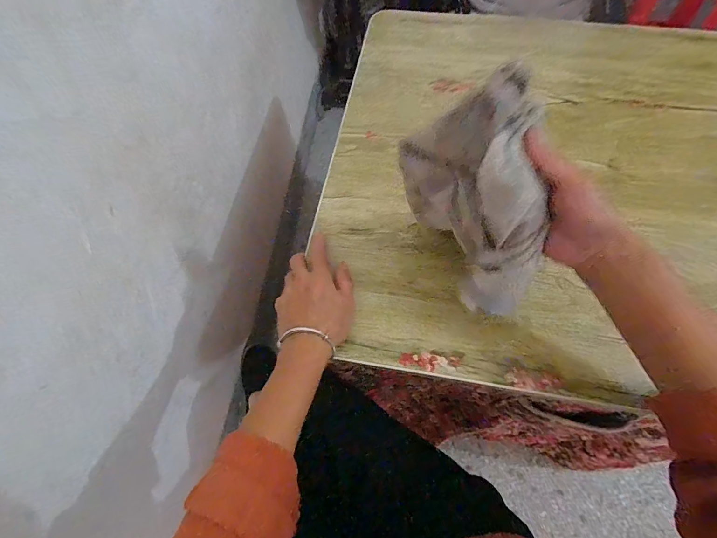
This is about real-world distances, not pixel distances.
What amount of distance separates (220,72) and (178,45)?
139 millimetres

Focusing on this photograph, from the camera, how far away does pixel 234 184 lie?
74.9 centimetres

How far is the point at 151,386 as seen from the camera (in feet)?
1.759

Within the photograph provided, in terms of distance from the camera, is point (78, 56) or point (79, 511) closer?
point (78, 56)

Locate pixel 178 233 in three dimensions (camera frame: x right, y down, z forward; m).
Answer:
(-0.296, -0.059, 0.574)

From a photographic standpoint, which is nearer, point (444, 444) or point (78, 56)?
point (78, 56)

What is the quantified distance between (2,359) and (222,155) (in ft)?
1.564

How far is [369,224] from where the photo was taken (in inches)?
18.16

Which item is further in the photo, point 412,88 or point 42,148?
point 412,88

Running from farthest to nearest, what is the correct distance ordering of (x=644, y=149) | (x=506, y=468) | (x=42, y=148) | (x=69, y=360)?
(x=506, y=468) > (x=644, y=149) > (x=69, y=360) > (x=42, y=148)

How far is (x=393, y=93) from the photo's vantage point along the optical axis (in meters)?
0.581

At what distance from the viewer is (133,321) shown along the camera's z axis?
0.485 metres

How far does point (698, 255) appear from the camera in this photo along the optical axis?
0.431 metres

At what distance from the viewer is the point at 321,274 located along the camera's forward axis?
396mm

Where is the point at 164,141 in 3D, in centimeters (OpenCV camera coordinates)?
(-28.3, -18.6, 50.7)

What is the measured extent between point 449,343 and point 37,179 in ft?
1.450

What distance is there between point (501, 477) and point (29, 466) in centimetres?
97.2

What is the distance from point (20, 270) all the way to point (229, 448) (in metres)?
0.266

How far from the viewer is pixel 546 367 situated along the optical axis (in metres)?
0.371

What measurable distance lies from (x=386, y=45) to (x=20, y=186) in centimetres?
59.1

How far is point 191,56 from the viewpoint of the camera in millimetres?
557

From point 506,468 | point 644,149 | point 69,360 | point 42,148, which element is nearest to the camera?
point 42,148

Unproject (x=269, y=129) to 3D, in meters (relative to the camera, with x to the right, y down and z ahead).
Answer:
(-0.252, -0.396, 0.989)
